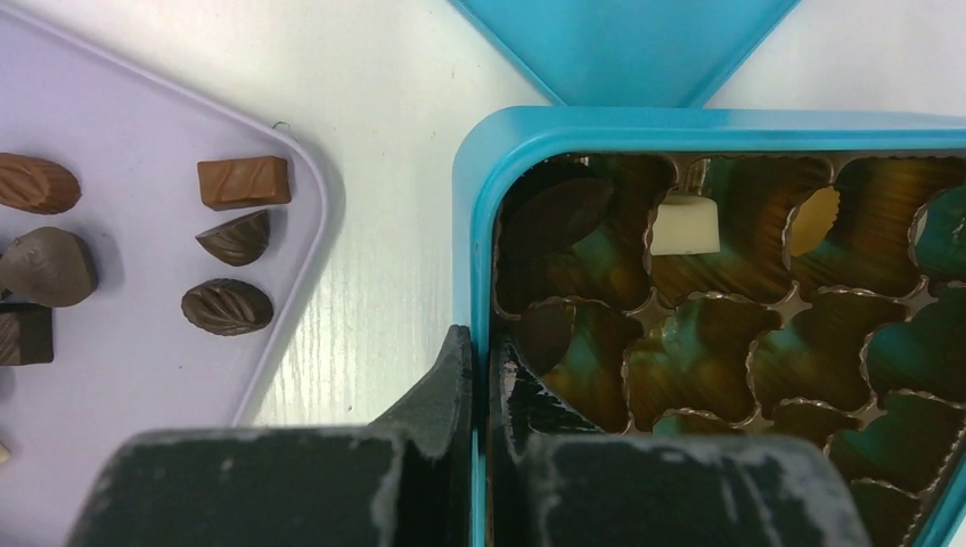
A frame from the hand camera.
Which way should the lilac tray at (142, 373) slide to reach the farther side edge of the photo, right or left? Return JSON.
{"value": "right"}
To push the lilac tray at (142, 373) off the nearer of the photo's left and right edges, which side of it do I poke, right or left? Return JSON.
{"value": "right"}
